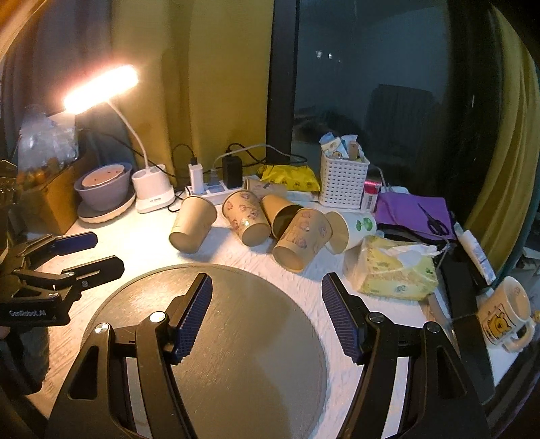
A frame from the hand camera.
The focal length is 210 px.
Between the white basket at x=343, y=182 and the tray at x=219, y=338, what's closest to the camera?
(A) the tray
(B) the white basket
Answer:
A
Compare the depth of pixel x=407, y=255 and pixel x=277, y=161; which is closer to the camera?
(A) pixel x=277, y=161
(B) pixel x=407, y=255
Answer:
B
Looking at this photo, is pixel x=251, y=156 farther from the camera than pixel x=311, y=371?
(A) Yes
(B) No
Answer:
A
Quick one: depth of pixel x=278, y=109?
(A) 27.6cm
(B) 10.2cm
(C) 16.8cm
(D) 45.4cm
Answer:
D
